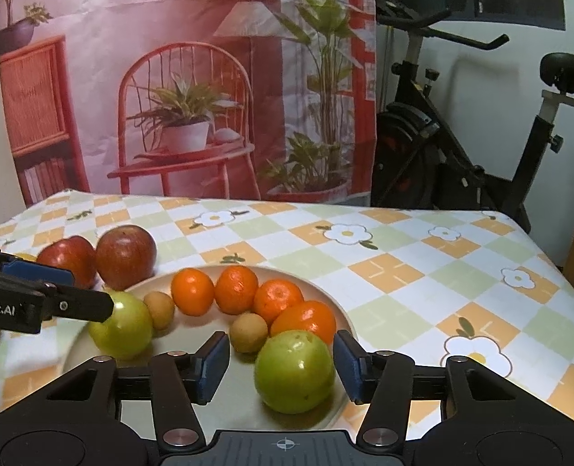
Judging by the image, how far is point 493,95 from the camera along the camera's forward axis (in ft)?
3.561

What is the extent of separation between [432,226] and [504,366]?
24.1 cm

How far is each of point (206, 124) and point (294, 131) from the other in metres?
0.304

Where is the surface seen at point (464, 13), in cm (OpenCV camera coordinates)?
(80.2, -101.9, 115.1)

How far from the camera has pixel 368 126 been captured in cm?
123.1

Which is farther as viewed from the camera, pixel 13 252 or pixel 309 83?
pixel 309 83

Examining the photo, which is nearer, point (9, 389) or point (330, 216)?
point (9, 389)

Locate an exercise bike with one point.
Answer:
(470, 159)

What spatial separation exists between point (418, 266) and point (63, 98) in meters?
0.924

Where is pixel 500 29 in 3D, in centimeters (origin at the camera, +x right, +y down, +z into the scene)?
(82.7, -81.1, 95.0)

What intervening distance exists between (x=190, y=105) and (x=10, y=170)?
646 millimetres

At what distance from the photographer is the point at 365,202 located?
54.45 inches

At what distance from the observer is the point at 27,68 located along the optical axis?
0.626m

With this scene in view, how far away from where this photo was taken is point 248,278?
0.251 m

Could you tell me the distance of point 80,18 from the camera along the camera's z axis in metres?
0.651

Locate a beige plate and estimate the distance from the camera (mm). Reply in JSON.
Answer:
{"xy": [226, 406], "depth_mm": 180}

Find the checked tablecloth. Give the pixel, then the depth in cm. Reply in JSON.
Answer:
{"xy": [410, 268], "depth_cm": 32.0}

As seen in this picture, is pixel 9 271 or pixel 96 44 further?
pixel 96 44

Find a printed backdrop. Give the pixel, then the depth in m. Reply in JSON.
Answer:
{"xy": [188, 77], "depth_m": 0.879}

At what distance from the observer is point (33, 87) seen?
0.658m

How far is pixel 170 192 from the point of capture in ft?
3.243
